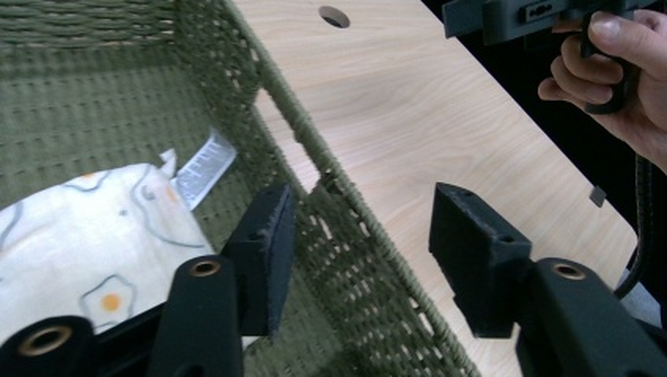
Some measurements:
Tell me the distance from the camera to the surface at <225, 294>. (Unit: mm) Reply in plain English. Looking through the camera, the surface at <225, 294> is about 60 millimeters away.
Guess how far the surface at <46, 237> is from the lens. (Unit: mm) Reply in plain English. The camera's distance to the surface at <46, 237> comes out to 197 millimeters.
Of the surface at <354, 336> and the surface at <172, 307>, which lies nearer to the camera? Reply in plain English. Of the surface at <354, 336> and the surface at <172, 307>, nearest the camera position is the surface at <172, 307>.
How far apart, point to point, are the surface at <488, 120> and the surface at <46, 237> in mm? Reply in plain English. The actual distance between the surface at <488, 120> and the surface at <46, 237> is close to 531 millimeters.
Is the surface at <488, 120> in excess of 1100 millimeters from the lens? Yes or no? no
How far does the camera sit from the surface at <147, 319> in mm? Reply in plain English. Measured from the camera, the surface at <147, 319> is 62 millimeters away.
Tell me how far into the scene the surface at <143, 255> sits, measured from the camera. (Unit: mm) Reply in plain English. The depth of the surface at <143, 255> is 219 millimeters.
